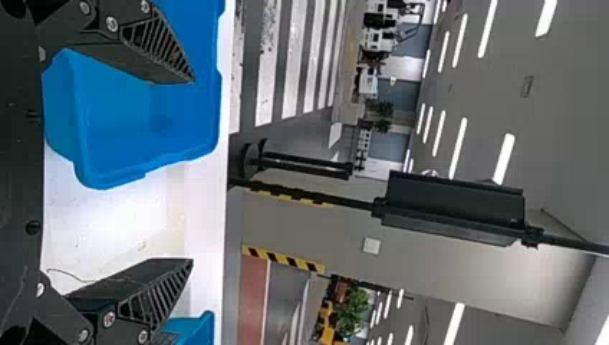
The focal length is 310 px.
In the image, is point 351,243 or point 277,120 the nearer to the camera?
point 351,243

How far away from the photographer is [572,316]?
228.1 cm

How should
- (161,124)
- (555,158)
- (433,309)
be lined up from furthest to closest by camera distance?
(433,309), (555,158), (161,124)

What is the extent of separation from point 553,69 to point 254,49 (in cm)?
307.5

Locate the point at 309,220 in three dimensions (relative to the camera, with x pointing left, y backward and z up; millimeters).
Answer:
(-39, -2683, -425)

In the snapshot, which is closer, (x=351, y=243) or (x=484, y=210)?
(x=484, y=210)

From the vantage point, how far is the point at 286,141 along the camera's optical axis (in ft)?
12.429

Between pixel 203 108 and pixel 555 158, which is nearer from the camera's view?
pixel 203 108

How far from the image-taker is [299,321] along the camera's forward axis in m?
6.623

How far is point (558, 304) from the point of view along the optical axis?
2.293 metres

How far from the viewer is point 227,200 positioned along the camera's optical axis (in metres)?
2.473

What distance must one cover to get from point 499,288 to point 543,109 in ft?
6.730

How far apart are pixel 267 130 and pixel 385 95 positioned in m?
9.042

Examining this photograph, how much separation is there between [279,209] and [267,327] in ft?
7.909

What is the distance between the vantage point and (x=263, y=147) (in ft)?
9.822

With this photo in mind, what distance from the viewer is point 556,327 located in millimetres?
2343

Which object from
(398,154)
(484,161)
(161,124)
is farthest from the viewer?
(398,154)

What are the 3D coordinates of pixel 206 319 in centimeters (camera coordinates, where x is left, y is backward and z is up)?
(17.8, -55.5, -26.7)

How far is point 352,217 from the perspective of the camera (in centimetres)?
257.3

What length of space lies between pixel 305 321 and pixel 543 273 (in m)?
6.259

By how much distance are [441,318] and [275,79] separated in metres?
4.621

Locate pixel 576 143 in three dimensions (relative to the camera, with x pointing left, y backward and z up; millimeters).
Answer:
(-2340, -2650, 244)

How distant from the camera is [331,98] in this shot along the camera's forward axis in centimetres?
616.6
